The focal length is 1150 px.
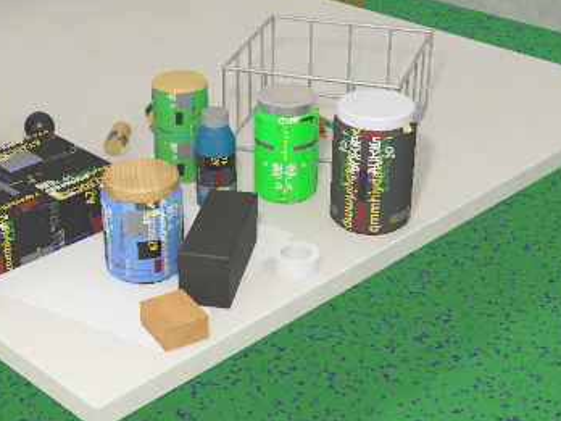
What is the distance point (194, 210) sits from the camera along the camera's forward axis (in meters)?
1.302

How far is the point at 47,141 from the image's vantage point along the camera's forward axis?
52.23 inches

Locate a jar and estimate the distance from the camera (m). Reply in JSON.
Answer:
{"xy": [286, 142], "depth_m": 1.278}

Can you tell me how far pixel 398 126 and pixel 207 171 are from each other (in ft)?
0.733

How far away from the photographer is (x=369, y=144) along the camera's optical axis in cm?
120.2

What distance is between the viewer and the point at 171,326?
104.7 cm

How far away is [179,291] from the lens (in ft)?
3.612

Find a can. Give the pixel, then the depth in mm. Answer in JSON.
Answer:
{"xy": [178, 118], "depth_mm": 1318}

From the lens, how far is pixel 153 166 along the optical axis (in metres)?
1.153

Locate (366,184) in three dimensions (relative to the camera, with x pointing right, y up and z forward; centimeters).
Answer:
(9.1, 2.7, 122.4)

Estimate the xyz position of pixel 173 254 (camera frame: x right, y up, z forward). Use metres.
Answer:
(-0.108, -0.044, 1.154)

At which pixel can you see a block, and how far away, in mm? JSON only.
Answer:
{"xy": [174, 320], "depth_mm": 1057}

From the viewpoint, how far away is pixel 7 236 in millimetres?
1161

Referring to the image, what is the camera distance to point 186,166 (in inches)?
53.08

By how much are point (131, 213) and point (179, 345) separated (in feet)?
0.472
